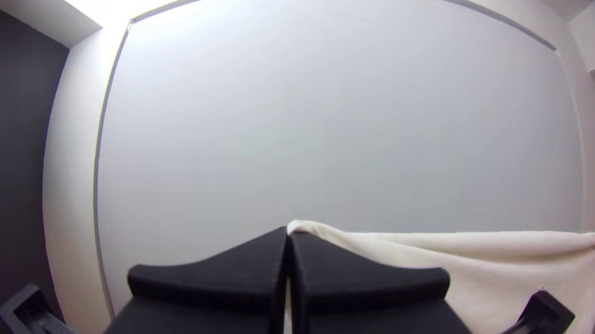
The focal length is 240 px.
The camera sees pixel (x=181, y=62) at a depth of 59.3 centimeters.
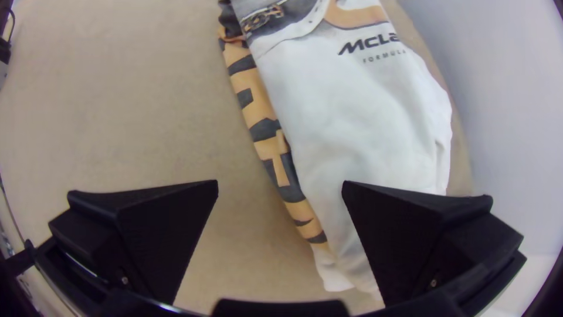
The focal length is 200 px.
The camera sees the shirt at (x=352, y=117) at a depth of 13.5 centimeters.
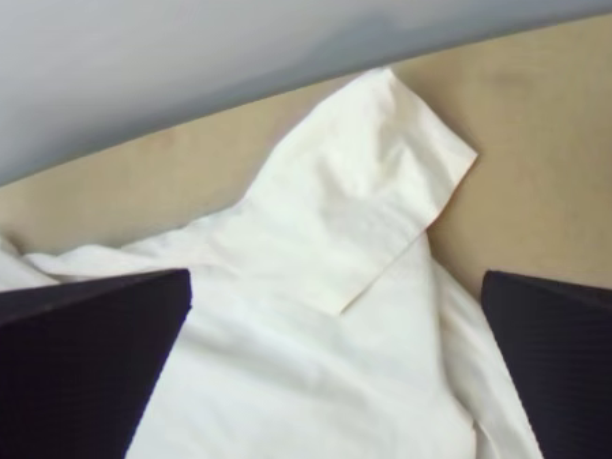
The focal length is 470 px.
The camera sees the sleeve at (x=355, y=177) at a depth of 30.0 centimeters.
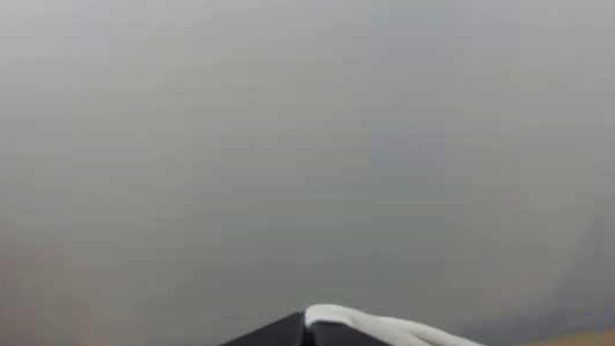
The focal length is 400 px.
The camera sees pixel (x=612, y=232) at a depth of 55.4 centimeters.
